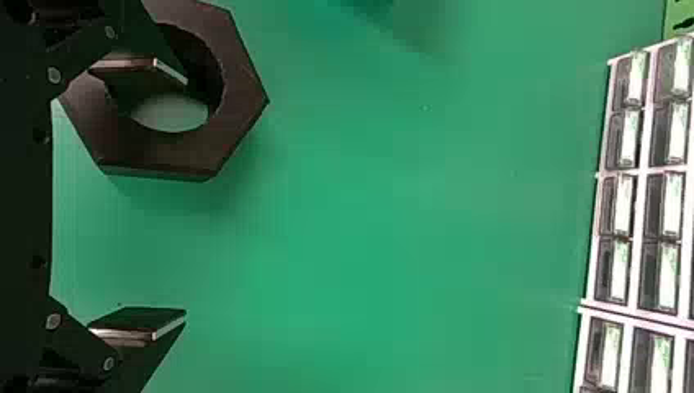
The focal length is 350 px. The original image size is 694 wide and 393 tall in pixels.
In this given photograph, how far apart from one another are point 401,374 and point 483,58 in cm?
29.8

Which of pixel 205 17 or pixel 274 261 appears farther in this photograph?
pixel 274 261

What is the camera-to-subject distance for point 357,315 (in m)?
0.26

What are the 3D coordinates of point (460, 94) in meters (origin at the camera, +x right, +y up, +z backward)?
(0.103, 0.097, -0.324)

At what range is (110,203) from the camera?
0.18 metres

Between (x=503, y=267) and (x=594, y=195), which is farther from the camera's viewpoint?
(x=594, y=195)

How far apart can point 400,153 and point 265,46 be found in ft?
0.41

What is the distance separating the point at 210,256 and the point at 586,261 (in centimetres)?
43.8

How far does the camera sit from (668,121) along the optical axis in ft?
1.28

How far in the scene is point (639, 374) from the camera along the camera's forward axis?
0.35 m

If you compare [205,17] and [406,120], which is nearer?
[205,17]

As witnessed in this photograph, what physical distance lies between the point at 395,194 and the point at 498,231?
134mm

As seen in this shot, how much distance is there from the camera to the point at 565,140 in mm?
413

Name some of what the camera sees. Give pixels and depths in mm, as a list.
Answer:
- green table (369,246): 267 mm

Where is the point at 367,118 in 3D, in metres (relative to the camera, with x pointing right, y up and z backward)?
(0.014, 0.062, -0.269)

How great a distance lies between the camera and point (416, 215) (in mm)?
292

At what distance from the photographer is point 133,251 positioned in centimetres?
18.6

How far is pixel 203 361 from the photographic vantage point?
0.20m
